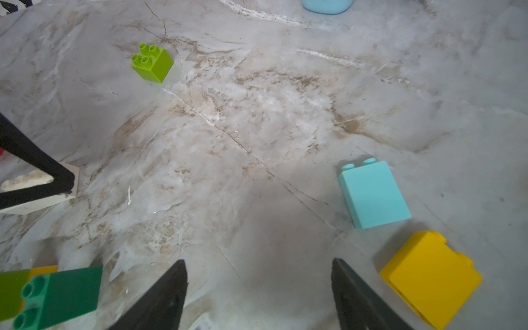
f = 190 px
Operator: If you cut the picture in two and binned the half with the lime brick located at [152, 61], which half, right or left, did you bin?
Robot: left
Operator: When the yellow brick located at [431, 278] is pulled away from the lime brick located at [152, 61], which side of the yellow brick located at [431, 278] goes last, right or left?
Robot: left
Operator: Which statement about distance from the camera is true: the yellow brick located at [431, 278] is nearer or the lime brick located at [152, 61] is nearer?
Robot: the yellow brick is nearer
Operator: When adding a border on one side to centre the light-blue brick located at [373, 194], which side is left without a border, left or right?
Robot: left
Operator: Hit the yellow brick located at [431, 278] sideways toward the farthest side edge of the frame. Which way is that, left or right?
Robot: left
Operator: Suppose someone stood far beyond both objects, looking straight back toward the camera. Which would be nearer to them, the yellow brick located at [431, 278] or the lime brick located at [152, 61]?
Robot: the lime brick
